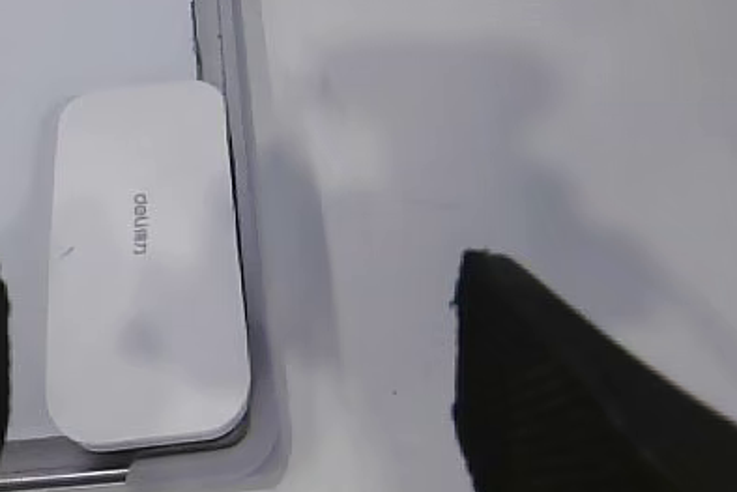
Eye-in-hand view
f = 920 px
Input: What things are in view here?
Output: White rounded block, grey-edged panel, pale surface, black gripper fingers
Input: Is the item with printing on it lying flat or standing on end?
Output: It is lying flat.
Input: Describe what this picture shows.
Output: A white rounded rectangular object with grey printing rests at the corner of a grey-edged panel on a pale surface, with dark gripper fingers at the edges of the view.
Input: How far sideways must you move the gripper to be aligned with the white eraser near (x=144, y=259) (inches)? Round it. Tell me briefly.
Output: From here, 1 in to the left.
